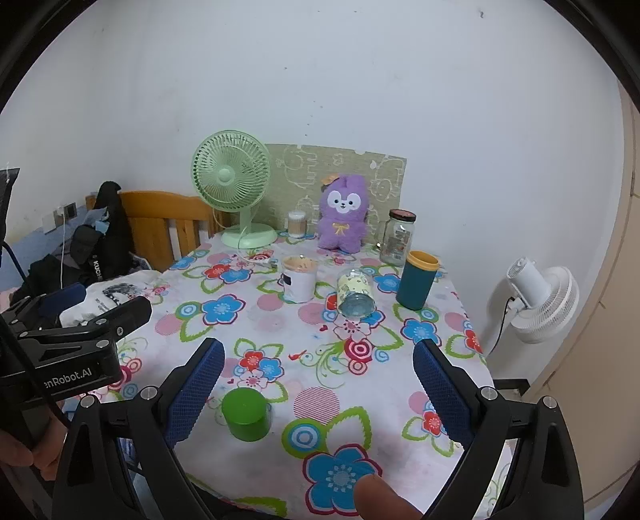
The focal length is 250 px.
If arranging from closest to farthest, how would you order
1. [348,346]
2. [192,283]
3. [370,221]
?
[348,346]
[192,283]
[370,221]

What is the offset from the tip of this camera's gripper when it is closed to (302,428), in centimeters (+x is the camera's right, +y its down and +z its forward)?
(-2.0, 14.7, 12.0)

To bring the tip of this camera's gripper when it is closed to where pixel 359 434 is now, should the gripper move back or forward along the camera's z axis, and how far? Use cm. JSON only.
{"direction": "forward", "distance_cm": 11.5}

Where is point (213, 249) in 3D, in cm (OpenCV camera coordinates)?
(-29.6, -6.7, 65.0)

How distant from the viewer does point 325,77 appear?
55.1 cm

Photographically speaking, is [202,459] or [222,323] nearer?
[202,459]

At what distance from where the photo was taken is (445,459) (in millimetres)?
203

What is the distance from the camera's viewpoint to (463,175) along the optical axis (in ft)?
2.010

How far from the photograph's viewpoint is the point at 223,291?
0.481m

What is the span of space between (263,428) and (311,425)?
0.203ft

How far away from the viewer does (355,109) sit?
0.589 metres

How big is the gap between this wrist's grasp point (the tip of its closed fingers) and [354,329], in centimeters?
29.7

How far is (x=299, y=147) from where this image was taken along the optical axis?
67.5 cm

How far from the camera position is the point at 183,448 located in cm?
19.6

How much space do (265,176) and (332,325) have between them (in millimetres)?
386

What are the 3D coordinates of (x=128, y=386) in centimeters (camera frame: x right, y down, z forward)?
(-27.2, 16.3, 24.6)

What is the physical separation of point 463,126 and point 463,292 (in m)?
0.573

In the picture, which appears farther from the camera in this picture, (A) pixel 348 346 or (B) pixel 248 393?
(A) pixel 348 346

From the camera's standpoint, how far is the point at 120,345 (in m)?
0.307

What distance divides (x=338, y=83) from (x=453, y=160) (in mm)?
407

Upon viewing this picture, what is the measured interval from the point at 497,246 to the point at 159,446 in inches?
36.67

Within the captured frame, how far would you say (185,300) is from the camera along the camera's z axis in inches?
17.33

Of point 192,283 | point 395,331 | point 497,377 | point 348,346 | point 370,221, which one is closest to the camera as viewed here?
point 348,346

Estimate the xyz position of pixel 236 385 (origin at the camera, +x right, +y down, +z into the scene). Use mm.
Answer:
(-110, 151, 293)

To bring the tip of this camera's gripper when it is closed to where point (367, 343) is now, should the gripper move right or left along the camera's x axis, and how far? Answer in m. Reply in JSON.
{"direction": "right", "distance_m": 0.078}

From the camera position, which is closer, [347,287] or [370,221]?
[347,287]

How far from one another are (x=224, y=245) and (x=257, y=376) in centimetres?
47.2
